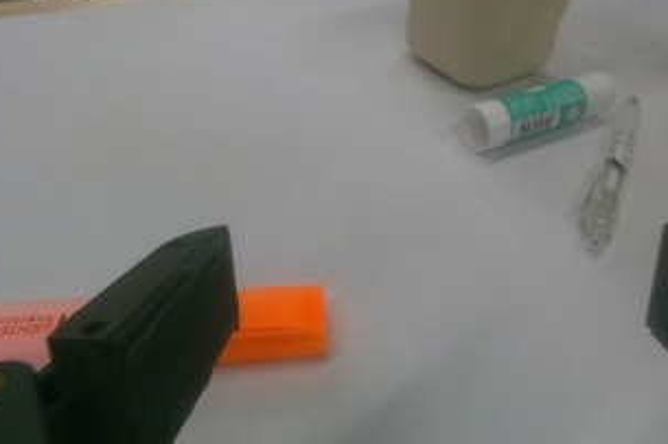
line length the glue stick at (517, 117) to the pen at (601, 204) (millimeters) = 62
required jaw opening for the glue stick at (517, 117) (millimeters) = 23
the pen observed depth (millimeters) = 222
